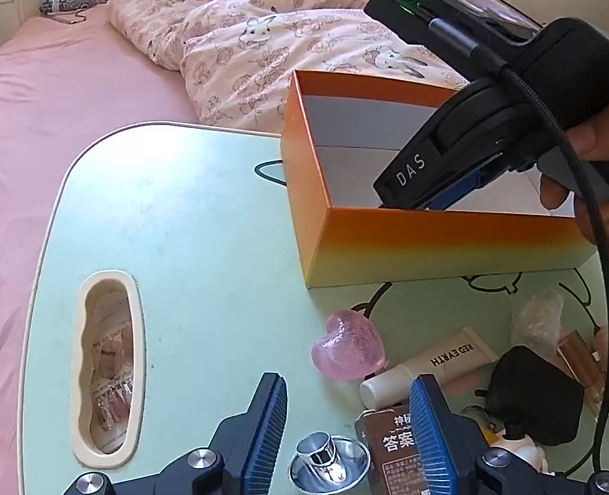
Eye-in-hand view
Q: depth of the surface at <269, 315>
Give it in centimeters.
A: Around 20.4 centimeters.
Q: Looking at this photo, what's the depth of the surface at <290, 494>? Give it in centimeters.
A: That's 15.0 centimeters.
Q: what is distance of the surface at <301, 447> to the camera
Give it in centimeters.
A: I'd say 15.9 centimeters.
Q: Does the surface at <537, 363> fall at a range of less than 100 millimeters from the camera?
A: Nope.
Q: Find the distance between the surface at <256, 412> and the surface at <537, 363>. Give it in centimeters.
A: About 16.8 centimeters, straight-line.
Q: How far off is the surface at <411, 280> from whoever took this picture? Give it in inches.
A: 9.1 inches from the camera.
